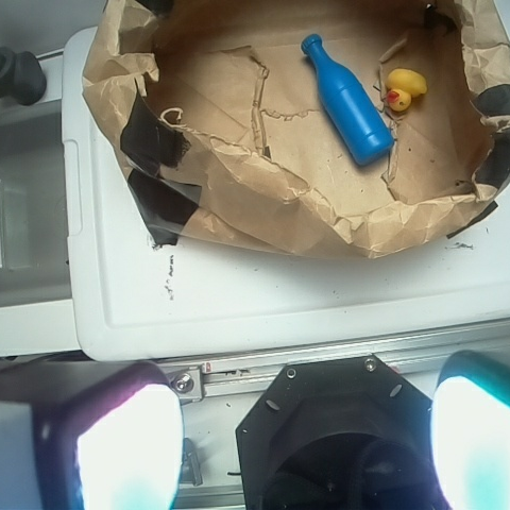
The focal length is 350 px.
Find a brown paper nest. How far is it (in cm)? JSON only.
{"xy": [321, 218], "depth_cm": 18.3}
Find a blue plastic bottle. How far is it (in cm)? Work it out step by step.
Position in the image: (344, 98)
Opposite edges: (324, 108), (362, 86)
Size in pixels = sqrt((362 - 324)^2 + (108 - 86)^2) = 44 px
Physical size: about 3.4 cm
Distance from the camera = focal length * physical size / size in pixels = 350 * 3.4 / 44 = 27.0 cm
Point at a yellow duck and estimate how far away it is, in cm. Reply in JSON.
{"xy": [405, 87], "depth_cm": 27.4}
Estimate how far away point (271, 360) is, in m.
0.281
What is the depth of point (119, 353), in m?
0.285
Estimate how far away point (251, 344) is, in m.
0.283
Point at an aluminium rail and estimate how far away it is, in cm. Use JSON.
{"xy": [417, 356], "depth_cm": 28.1}
